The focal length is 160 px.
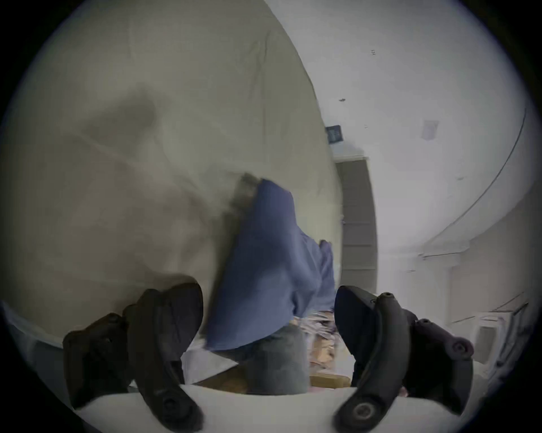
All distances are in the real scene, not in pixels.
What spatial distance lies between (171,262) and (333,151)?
5.012 ft

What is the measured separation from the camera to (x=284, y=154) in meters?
0.252

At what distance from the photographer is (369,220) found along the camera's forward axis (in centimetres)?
102.9

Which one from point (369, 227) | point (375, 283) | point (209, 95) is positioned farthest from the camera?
point (369, 227)

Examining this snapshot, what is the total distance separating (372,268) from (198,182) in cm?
112.8

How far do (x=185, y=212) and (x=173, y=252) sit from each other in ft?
0.087

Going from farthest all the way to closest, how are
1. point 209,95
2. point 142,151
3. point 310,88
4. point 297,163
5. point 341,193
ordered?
point 341,193 > point 310,88 > point 297,163 > point 209,95 > point 142,151

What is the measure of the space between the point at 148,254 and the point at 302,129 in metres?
0.433

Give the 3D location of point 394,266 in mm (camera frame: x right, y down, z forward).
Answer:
(2715, 1082, 2737)

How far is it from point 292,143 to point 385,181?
5.801 feet

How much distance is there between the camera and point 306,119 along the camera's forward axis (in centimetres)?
45.1

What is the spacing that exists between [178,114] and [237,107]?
3.06 inches

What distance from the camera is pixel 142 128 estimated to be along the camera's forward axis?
6.2 centimetres

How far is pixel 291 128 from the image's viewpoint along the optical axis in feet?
0.956

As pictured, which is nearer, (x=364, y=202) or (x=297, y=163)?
(x=297, y=163)

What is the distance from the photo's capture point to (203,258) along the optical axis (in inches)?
4.11

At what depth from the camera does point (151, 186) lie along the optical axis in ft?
0.234

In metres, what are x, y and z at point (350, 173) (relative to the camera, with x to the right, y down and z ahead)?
(0.682, -0.375, 1.243)

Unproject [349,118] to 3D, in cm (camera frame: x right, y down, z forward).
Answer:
(59.1, -75.0, 97.2)

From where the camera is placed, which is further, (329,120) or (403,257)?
(403,257)

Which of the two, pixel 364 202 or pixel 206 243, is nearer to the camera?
pixel 206 243

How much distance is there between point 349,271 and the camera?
0.931m

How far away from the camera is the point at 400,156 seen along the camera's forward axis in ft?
3.722
